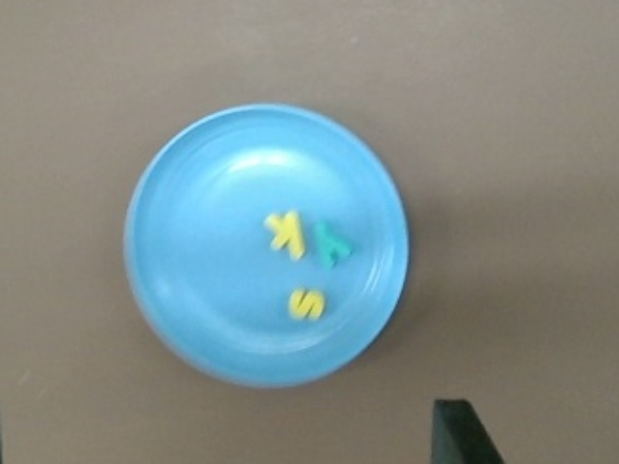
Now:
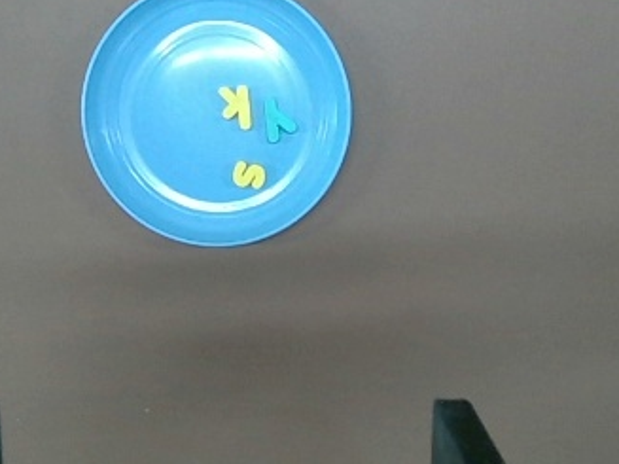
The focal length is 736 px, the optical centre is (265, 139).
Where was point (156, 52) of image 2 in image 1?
[197, 183]
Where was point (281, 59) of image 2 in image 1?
[329, 179]
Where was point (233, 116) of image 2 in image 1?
[283, 245]
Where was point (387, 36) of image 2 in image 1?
[439, 144]
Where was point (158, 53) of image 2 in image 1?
[200, 185]
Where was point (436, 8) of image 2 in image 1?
[490, 109]
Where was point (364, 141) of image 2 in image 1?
[426, 257]
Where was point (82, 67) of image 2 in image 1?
[124, 205]
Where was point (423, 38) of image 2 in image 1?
[478, 143]
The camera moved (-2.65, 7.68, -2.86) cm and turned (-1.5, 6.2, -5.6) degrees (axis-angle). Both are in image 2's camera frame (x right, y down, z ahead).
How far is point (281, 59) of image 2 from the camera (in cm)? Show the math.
Same point in image 1: (329, 179)
Lens distortion: small
With the camera's turn undone = (329, 179) rotated by (1.5, -6.2, 5.6) degrees = (246, 162)
Shift in y = 162 - 59 = 103 px
Pixels from centre = 162 - 139 = 23 px
Depth = (focal length * move down - pixels from centre * move ahead) / shift = (736 * 7.68 - 23 * (-2.86)) / 103 = (5652.48 - (-65.78)) / 103 = 5718.26 / 103 = 55.5 cm
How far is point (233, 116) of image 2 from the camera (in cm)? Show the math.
Same point in image 1: (283, 245)
Lens distortion: small
With the camera's turn undone = (283, 245) rotated by (1.5, -6.2, 5.6) degrees = (194, 223)
Shift in y = 223 - 116 = 107 px
Pixels from centre = 223 - 139 = 84 px
Depth = (focal length * move down - pixels from centre * move ahead) / shift = (736 * 7.68 - 84 * (-2.86)) / 107 = (5652.48 - (-240.24)) / 107 = 5892.72 / 107 = 55.1 cm
